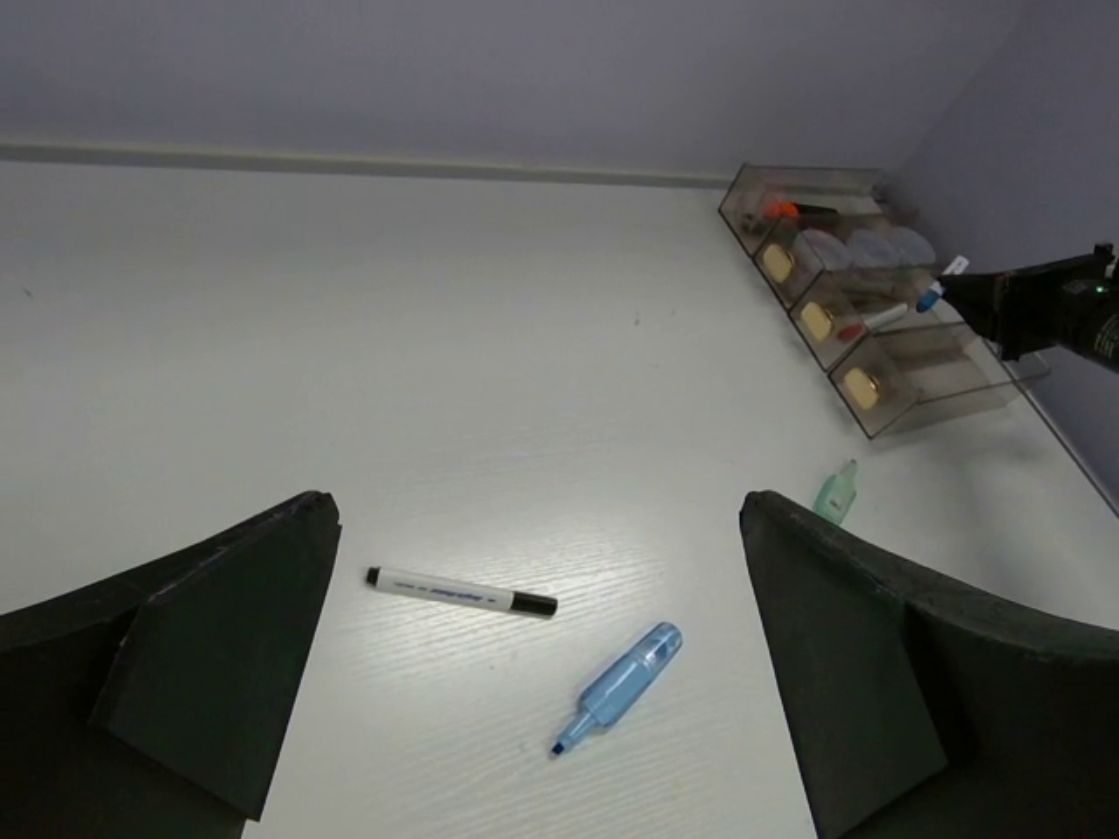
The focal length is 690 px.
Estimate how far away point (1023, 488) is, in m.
0.670
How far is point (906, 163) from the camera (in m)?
0.922
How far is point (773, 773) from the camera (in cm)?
43.4
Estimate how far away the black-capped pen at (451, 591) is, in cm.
43.4
